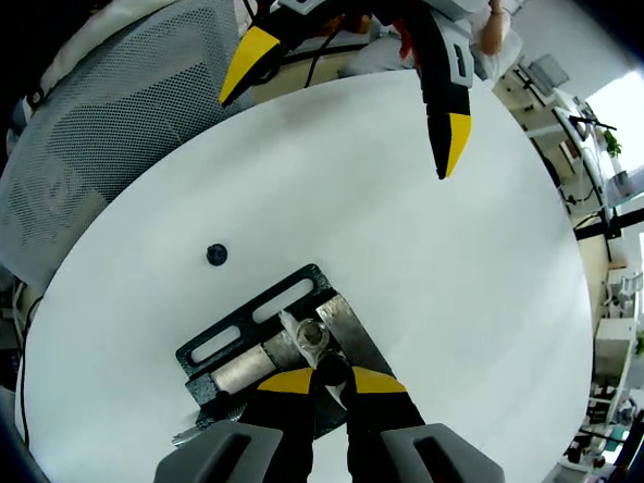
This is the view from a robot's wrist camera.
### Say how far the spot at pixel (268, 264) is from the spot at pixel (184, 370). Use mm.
125 mm

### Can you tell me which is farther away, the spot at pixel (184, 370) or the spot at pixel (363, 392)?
the spot at pixel (184, 370)

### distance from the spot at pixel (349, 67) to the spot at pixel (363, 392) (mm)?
923 mm

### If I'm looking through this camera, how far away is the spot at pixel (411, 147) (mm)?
234 mm

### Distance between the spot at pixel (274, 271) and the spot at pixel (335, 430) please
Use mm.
162 mm

